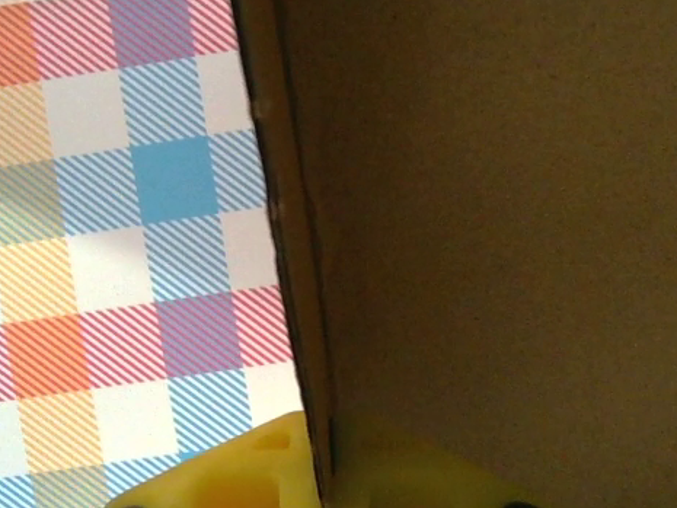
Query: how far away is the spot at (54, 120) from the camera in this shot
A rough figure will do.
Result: It's about 61cm away.
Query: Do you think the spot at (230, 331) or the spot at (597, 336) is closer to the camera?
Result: Going with the spot at (597, 336).
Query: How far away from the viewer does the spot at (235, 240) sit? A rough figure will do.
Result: It's 63cm away.
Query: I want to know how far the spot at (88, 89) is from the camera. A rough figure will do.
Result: About 61cm from the camera.
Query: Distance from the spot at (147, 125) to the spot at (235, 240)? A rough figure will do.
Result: I'd say 16cm.
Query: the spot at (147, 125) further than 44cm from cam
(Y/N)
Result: Y
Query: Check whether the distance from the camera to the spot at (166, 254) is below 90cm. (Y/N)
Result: Y
